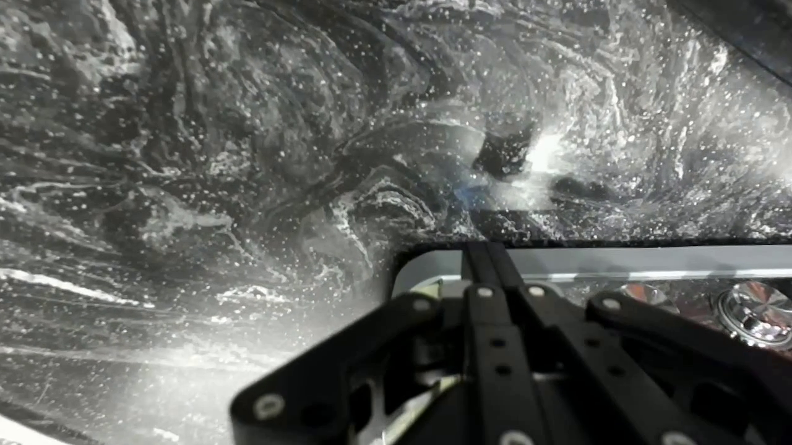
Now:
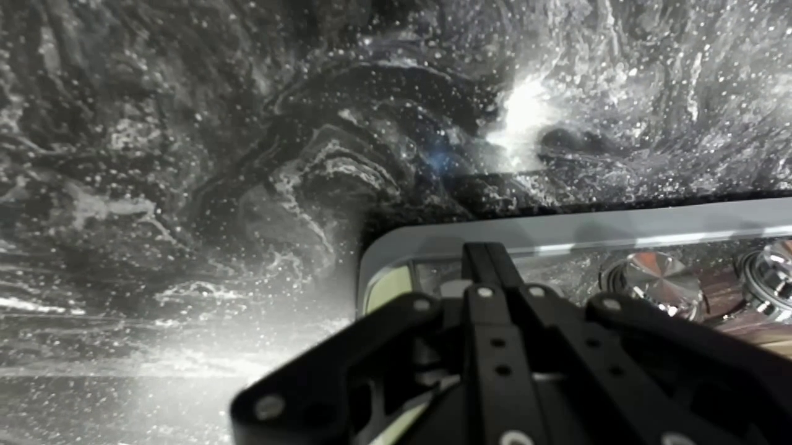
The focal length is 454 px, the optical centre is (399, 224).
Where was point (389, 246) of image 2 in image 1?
[420, 265]
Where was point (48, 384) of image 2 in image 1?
[107, 368]
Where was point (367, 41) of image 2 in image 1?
[423, 104]
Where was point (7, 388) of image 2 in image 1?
[71, 369]
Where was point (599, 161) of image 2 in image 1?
[601, 206]
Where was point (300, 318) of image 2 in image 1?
[335, 323]
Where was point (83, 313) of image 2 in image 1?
[153, 306]
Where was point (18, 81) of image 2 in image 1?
[150, 119]
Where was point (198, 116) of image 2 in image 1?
[282, 153]
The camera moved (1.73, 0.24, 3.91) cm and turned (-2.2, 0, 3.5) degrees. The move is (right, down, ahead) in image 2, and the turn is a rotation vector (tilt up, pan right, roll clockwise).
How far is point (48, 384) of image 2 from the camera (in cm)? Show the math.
Same point in image 1: (107, 368)
Lens distortion: small
Corrected for the turn = (107, 368) rotated by (2.2, 0, -3.5) degrees = (119, 366)
Parallax in x = 119 - 48 = 71 px
Pixels from centre = 119 - 399 = -280 px
Depth = (focal length * move right - pixels from centre * move ahead) / parallax = (454 * 1.73 - (-280) * 3.91) / 71 = (785.42 - (-1094.8)) / 71 = 1880.22 / 71 = 26.5 cm
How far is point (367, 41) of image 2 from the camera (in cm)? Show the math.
Same point in image 1: (423, 104)
Lens distortion: small
Corrected for the turn = (423, 104) rotated by (2.2, 0, -3.5) degrees = (415, 84)
Parallax in x = 415 - 367 = 48 px
Pixels from centre = 415 - 399 = 16 px
Depth = (focal length * move right - pixels from centre * move ahead) / parallax = (454 * 1.73 - 16 * 3.91) / 48 = (785.42 - 62.56) / 48 = 722.86 / 48 = 15.1 cm
